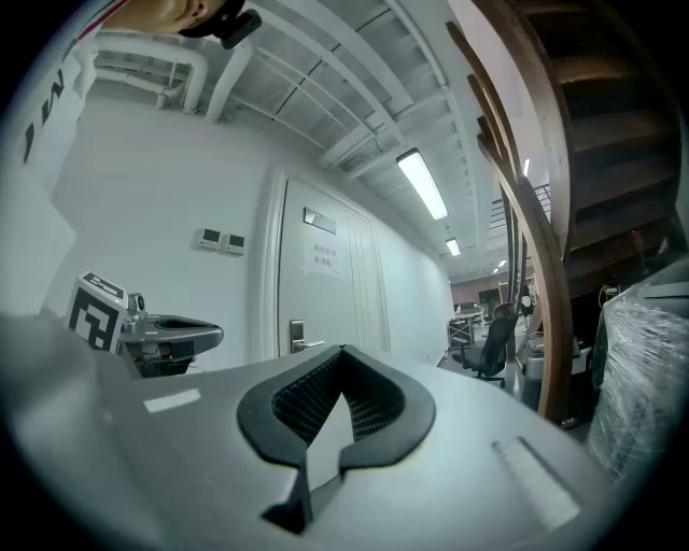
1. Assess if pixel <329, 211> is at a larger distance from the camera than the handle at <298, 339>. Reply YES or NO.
YES.
